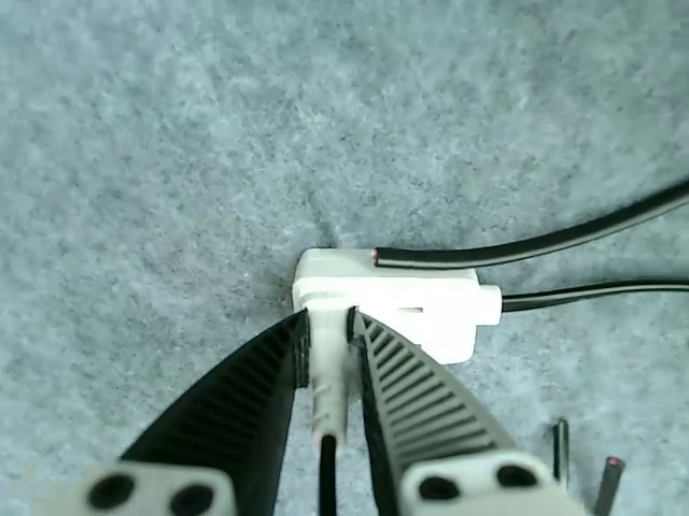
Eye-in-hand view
- Camera distance of point [69, 192]?
- 12.4 centimeters
- Depth of point [680, 106] from the viewer?
- 9.4 centimeters
- I'd like the distance from the camera to point [596, 145].
- 10.0 centimeters
- What's the depth of point [491, 269] in this frame?
- 11.8 centimeters
- Give me the range from the camera to the white socket block at [409, 305].
- 12.2 centimeters
- I'd like the distance from the camera to the white plug at [329, 376].
- 12.0 centimeters
